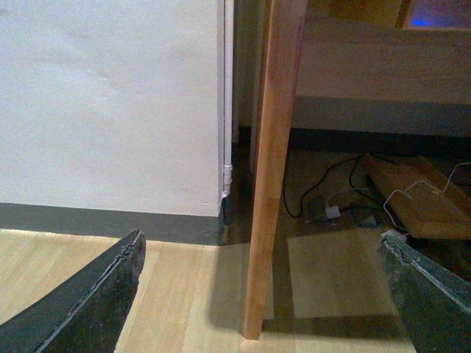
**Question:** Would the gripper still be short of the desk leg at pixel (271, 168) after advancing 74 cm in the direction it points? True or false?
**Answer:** false

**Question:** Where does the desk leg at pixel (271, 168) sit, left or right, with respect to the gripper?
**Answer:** right

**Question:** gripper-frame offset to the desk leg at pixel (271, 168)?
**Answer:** 4.5 cm to the right, 12.9 cm down, 30.1 cm forward

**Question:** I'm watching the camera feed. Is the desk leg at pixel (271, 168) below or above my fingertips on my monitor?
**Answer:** above

